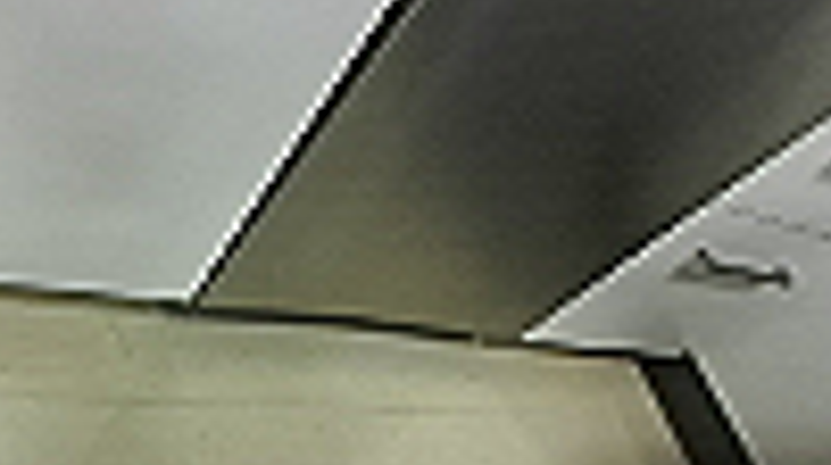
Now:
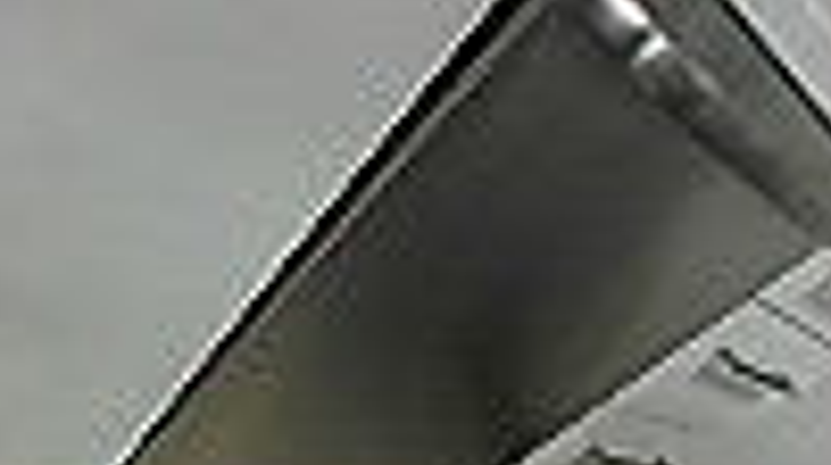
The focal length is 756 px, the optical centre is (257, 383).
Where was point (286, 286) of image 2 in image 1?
[361, 72]
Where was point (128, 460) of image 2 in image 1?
[225, 254]
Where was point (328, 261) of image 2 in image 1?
[402, 44]
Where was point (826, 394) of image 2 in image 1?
out of view
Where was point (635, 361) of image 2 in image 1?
[751, 153]
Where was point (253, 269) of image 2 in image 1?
[328, 55]
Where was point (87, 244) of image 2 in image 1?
[170, 34]
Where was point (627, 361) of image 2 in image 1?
[743, 153]
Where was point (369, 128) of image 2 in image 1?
out of view
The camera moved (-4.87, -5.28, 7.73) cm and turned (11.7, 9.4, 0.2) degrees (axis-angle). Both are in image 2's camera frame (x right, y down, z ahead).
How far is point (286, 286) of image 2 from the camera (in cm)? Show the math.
Match in image 1: (361, 72)
Lens distortion: small
Corrected for the turn = (361, 72) rotated by (-11.7, -9.4, -0.2) degrees = (233, 243)
Parallax in x = 233 - 286 = -53 px
Pixels from centre = 233 - 257 = -24 px
Depth = (focal length * move right - pixels from centre * move ahead) / parallax = (756 * (-4.87) - (-24) * 7.73) / (-53) = (-3681.72 - (-185.52)) / (-53) = -3496.2 / (-53) = 66.0 cm
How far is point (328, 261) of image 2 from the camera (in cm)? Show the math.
Match in image 1: (402, 44)
Lens distortion: small
Corrected for the turn = (402, 44) rotated by (-11.7, -9.4, -0.2) degrees = (270, 220)
Parallax in x = 270 - 328 = -58 px
Pixels from centre = 270 - 257 = 13 px
Depth = (focal length * move right - pixels from centre * move ahead) / parallax = (756 * (-4.87) - 13 * 7.73) / (-58) = (-3681.72 - 100.49) / (-58) = -3782.21 / (-58) = 65.2 cm
